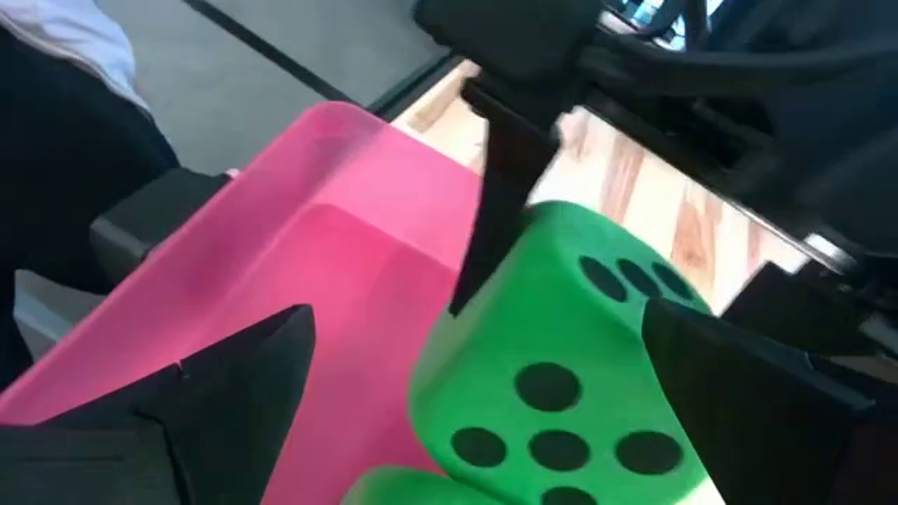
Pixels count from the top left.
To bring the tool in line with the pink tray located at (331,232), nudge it left.
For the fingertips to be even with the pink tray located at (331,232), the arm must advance 15.2 cm.
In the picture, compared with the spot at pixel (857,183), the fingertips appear lower.
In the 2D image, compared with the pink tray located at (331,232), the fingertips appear lower.
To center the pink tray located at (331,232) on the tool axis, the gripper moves 7.6 cm to the left and 2.6 cm down.
